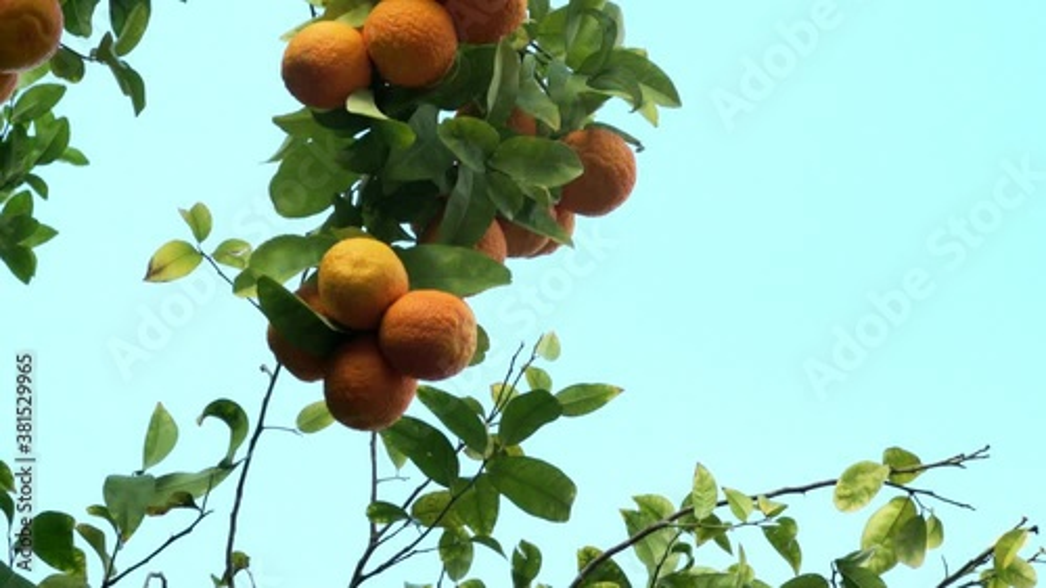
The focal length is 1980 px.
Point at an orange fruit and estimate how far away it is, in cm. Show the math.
Location: (298, 354)
Edge pixels: (298, 377), (304, 285)
Size in the image = √((304 − 298)² + (377 − 285)²) = 92 px
True size ≈ 6.4 cm
Distance from the camera = focal length × true size ÷ size in the image = 1980 × 6.4 ÷ 92 = 137.7 cm
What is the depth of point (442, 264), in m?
1.39
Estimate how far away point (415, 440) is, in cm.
154.6
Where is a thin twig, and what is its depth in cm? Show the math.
Location: (245, 471)
Edge pixels: (229, 586), (277, 365)
Size in the image = √((277 − 229)² + (586 − 365)²) = 226 px
True size ≈ 18.6 cm
Distance from the camera = focal length × true size ÷ size in the image = 1980 × 18.6 ÷ 226 = 163.0 cm
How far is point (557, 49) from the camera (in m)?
1.58
